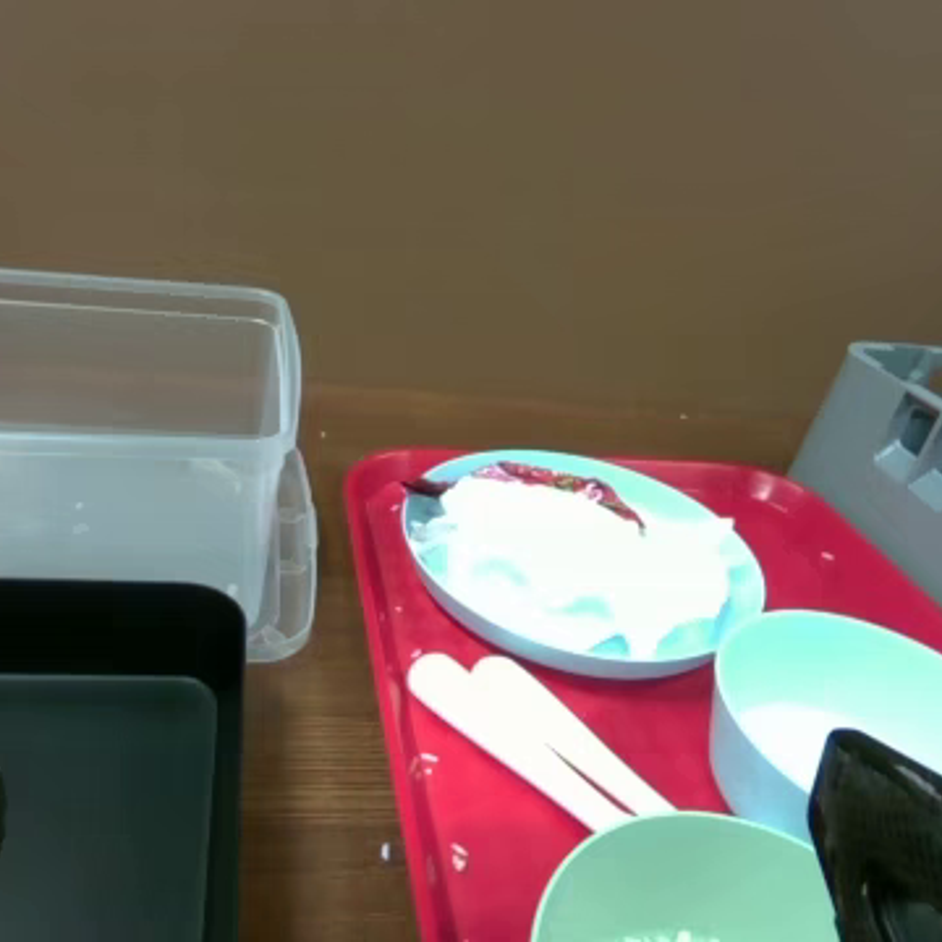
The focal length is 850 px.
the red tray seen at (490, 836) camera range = 11.6 in.
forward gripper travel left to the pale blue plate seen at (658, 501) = 14.4 in.
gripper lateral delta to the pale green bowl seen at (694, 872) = 3.4 in right.
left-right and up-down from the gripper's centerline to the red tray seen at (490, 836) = 1.2 in right, 6.7 in down.
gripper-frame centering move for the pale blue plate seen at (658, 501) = 5.7 in right, 6.3 in down.
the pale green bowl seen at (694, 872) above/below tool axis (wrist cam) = 5.8 in down.
